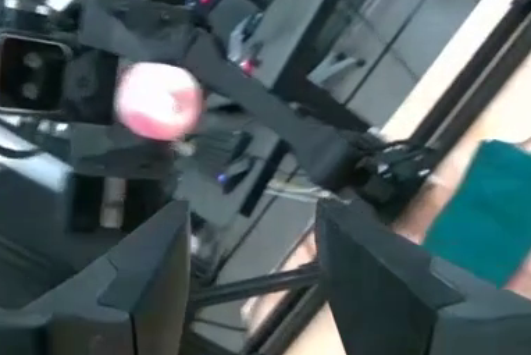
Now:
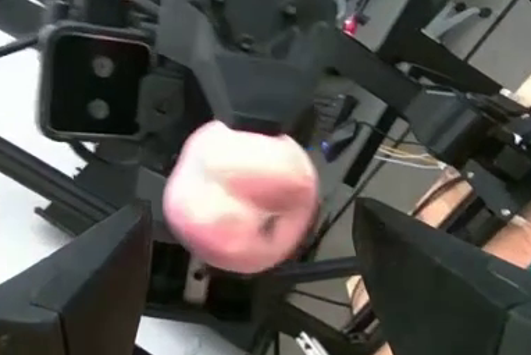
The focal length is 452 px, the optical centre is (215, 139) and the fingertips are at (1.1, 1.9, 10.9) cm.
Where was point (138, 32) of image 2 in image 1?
[56, 37]
